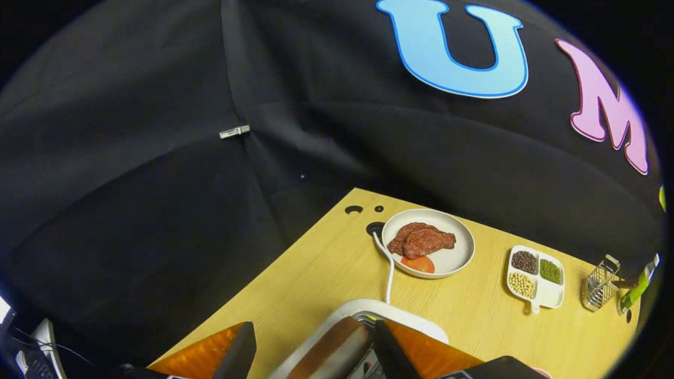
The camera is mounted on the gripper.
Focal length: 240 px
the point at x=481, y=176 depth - 0.528 m
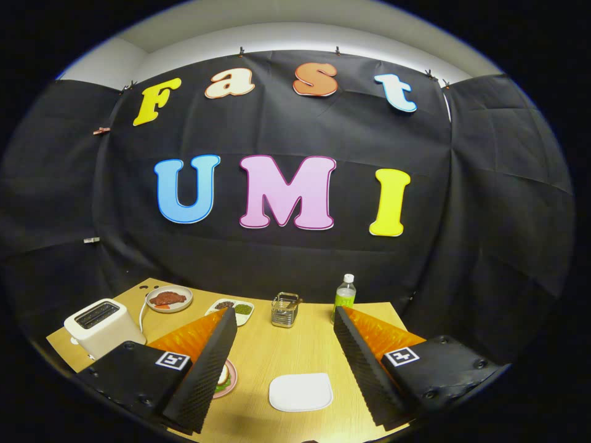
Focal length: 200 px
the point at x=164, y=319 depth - 0.523 m
